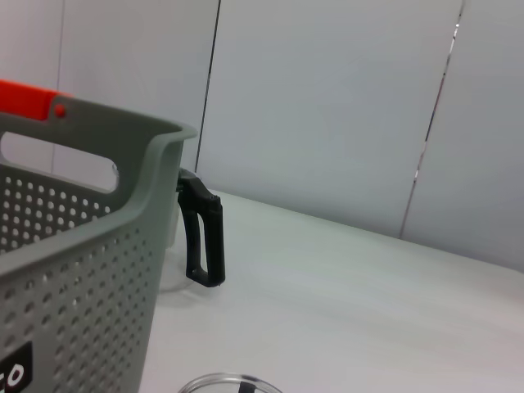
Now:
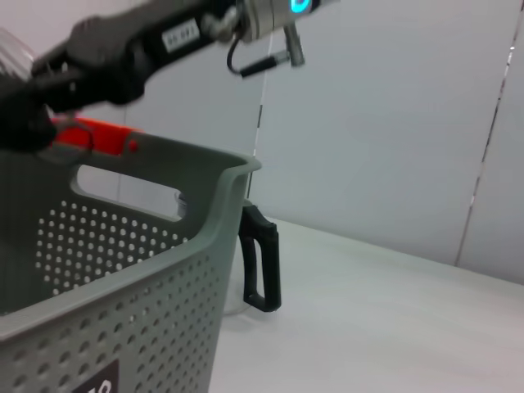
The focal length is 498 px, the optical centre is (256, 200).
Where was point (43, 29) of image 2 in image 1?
out of view
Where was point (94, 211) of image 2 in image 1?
[19, 182]
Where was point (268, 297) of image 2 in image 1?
[211, 272]
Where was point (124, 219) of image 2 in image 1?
[51, 190]
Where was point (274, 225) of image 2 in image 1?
[218, 198]
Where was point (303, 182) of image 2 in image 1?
[251, 156]
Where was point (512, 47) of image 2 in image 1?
[457, 24]
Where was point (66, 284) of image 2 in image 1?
out of view
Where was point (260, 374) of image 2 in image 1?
[201, 350]
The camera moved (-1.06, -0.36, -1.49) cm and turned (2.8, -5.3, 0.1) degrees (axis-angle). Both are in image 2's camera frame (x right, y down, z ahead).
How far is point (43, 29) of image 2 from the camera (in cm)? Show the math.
Match in image 1: out of view, so can't triangulate
Depth by eye ~ 45.7 cm
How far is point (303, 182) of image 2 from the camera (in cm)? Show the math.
Match in image 1: (251, 156)
Lens distortion: small
Without the rotation = (251, 156) rotated by (-2.8, 5.3, -0.1) degrees = (297, 180)
Parallax in x = 297 - 303 = -6 px, too small to triangulate
Depth by eye ~ 90.7 cm
